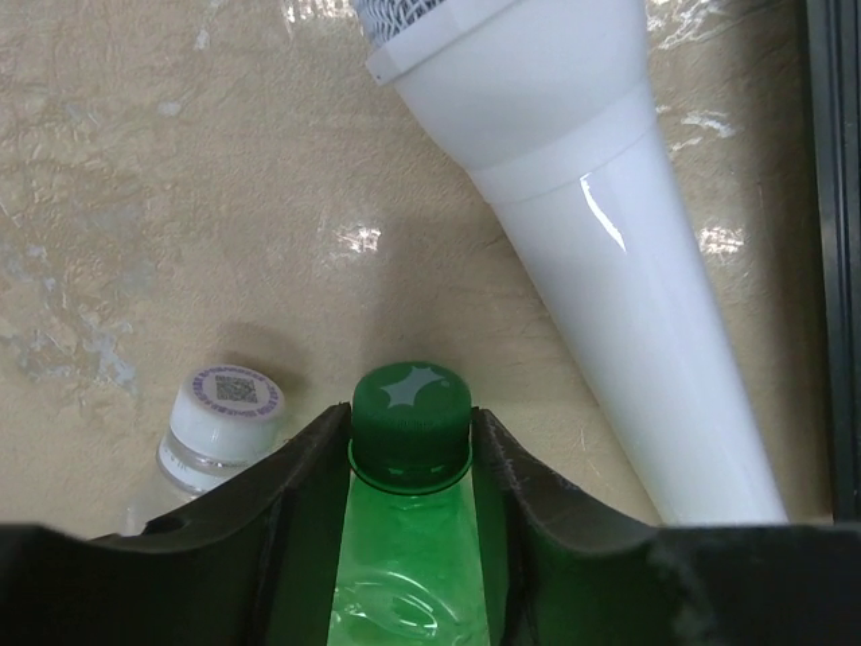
- A mislabeled point sits on the white cap at pixel (229, 407) although it was supposed to mark the long white tube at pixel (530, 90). Is the mistake an offset to the right or left?
- left
- If the camera faces along -z, as in OpenGL, which would have the smaller z coordinate, the green bottle at pixel (410, 588) or the long white tube?
- the green bottle
- If you set aside whichever of the long white tube and the white cap at pixel (229, 407) is farther from the camera, is the long white tube what remains?
- yes
